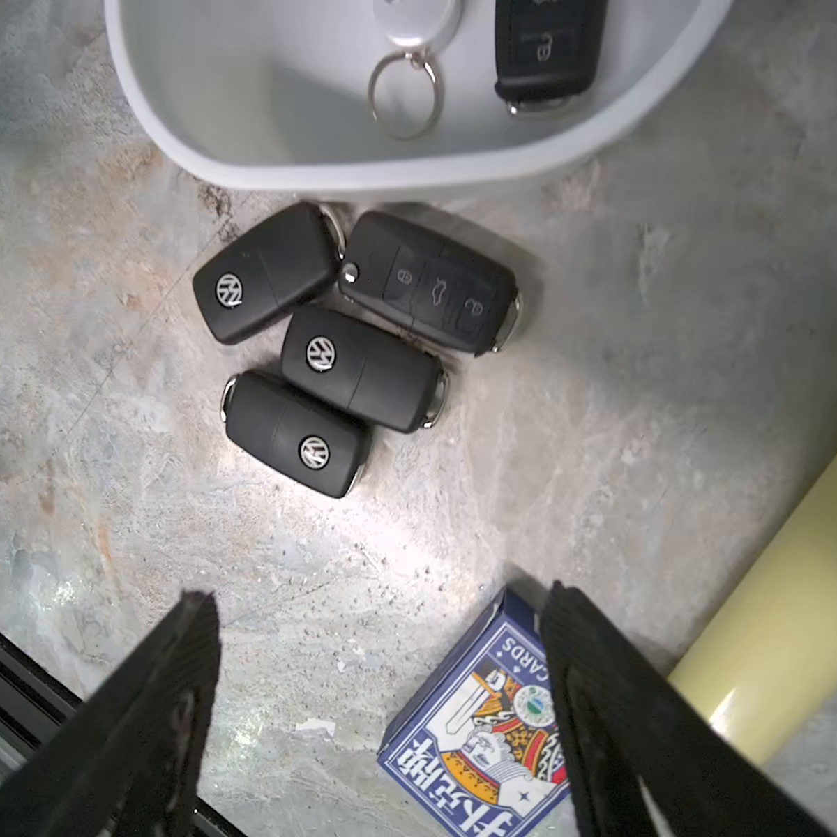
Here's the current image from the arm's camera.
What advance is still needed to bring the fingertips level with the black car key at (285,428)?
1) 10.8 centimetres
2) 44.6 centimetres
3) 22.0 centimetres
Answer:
1
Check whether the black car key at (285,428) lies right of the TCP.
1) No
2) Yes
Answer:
1
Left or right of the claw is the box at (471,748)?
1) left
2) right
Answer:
2
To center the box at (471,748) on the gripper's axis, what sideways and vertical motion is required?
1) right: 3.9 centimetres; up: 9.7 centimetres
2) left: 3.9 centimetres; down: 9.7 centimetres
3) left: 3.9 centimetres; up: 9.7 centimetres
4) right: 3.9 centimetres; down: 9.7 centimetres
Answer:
4
